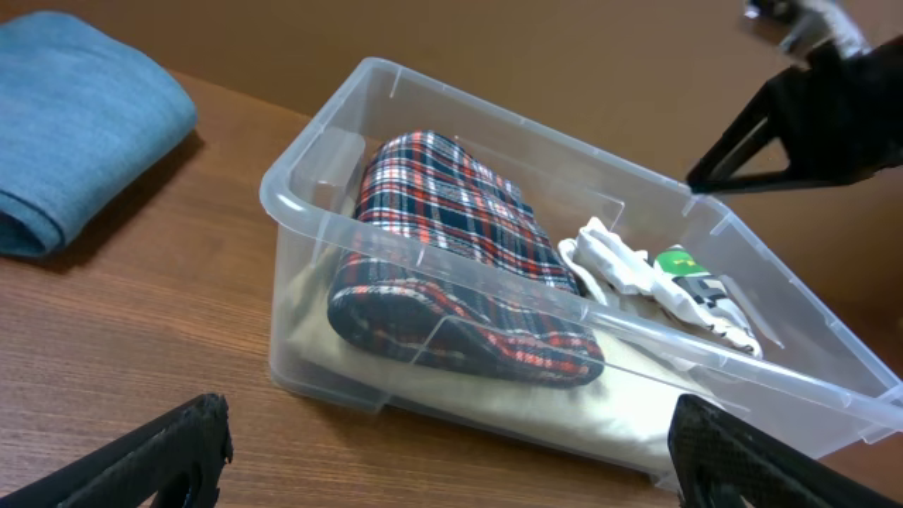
Which is positioned closer to the gripper's fingertips, the light blue cloth @ (x=99, y=113) or the plaid cloth @ (x=433, y=198)? -> The plaid cloth.
For the light blue cloth @ (x=99, y=113), the stationary target, which direction must the container @ (x=816, y=394) be moved horizontally in the image? -> Left.
Moving forward 9 inches, would the gripper's fingertips go farther than the container @ (x=816, y=394)? -> Yes.
To get the plaid cloth @ (x=433, y=198) onto the container @ (x=816, y=394), is the required image direction down or up? -> Down.
